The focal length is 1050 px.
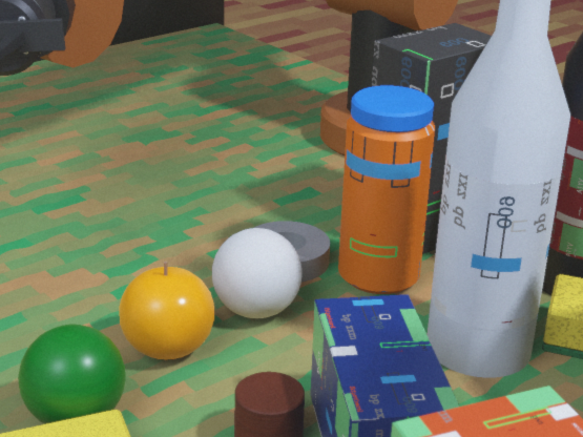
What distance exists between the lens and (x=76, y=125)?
111.3 cm

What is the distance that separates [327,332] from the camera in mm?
638

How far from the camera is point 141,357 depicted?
742 millimetres

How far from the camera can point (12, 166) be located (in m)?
1.02

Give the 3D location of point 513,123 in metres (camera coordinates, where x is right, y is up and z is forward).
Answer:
(0.137, 0.059, 0.647)

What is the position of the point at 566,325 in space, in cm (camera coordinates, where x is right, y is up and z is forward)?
(19.6, -7.6, 74.7)

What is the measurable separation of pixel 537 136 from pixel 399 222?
16.8 cm

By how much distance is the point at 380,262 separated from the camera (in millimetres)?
807

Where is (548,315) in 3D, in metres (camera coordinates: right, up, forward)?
(0.184, -0.070, 0.749)

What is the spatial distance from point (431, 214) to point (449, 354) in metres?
0.17

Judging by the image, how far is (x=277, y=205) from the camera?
3.149ft

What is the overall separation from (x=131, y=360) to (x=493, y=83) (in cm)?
31.3

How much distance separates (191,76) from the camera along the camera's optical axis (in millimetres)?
1258

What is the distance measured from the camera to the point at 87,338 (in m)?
0.65

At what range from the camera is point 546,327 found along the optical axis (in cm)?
75.4
